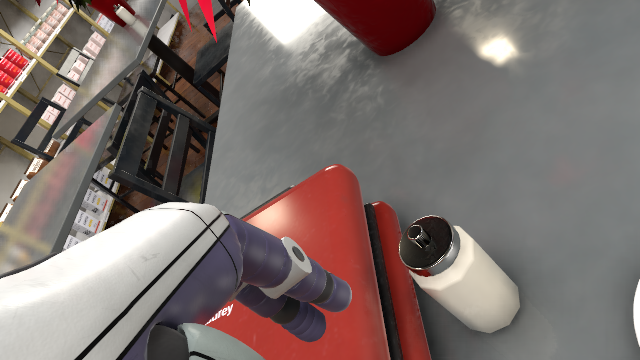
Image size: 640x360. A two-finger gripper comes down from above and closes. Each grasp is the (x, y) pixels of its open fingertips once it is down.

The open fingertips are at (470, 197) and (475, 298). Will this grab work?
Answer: No

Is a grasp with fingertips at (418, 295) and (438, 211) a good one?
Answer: Yes

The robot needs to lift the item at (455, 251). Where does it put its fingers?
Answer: [[405, 287], [469, 221]]

